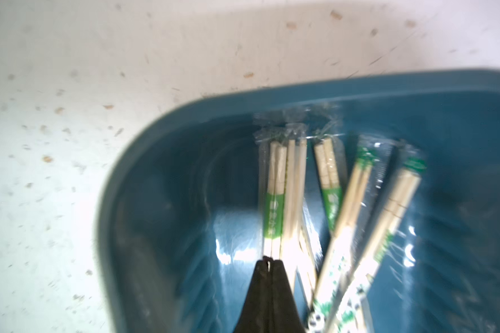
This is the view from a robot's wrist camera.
The distance separating the dark teal plastic tray seen at (160, 296) from the fingertips is 5.1 centimeters.
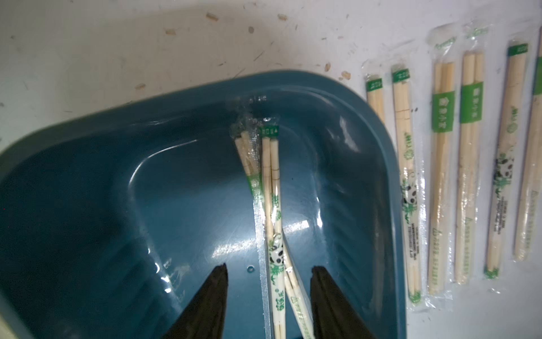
The distance separating the dark teal plastic tray seen at (127, 200) from the fingertips is 10.3 centimeters.
